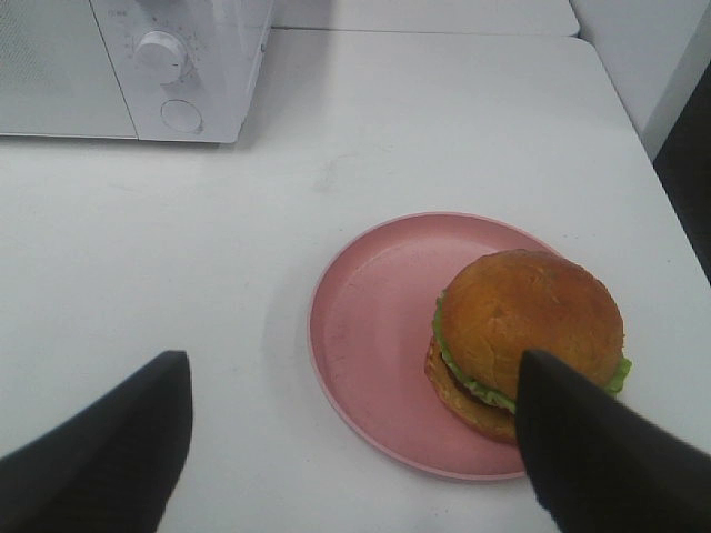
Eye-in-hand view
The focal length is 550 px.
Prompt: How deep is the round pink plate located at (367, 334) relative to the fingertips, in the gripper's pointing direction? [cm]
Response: Around 25.2 centimeters.

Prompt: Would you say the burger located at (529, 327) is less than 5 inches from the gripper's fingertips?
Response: Nope.

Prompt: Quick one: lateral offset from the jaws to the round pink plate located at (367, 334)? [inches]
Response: Right by 0.5 inches.

